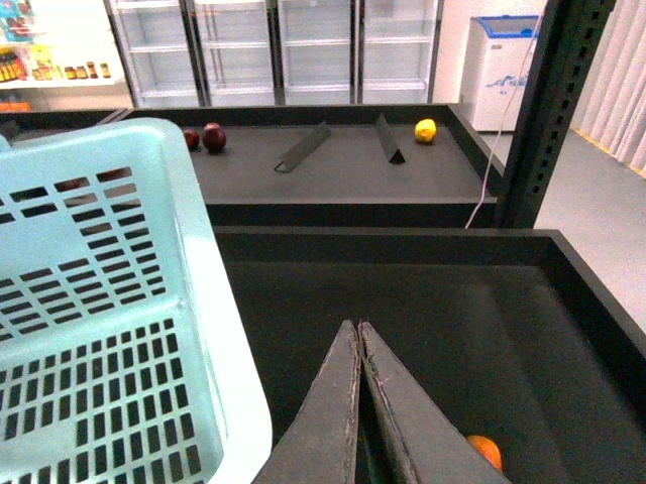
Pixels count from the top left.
What distance is there between pixel column 519, row 151 and pixel column 41, row 391 in cm? Just the number.
=> 72.1
Estimate the real-world distance between pixel column 29, row 256 and the basket at column 101, row 304. In cm, please. Just the number.
=> 7.7
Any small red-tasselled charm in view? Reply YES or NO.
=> NO.
Where in the image do you see a black post, and how far from the camera (in cm)?
=> column 550, row 101, 59.5 centimetres
Which is at a greater distance from the camera, pixel column 76, row 275 or the black bin at column 565, row 304?
=> black bin at column 565, row 304
Looking at this photo, what's the depth of pixel column 426, row 118 in cm? Just the number.
=> 138.1
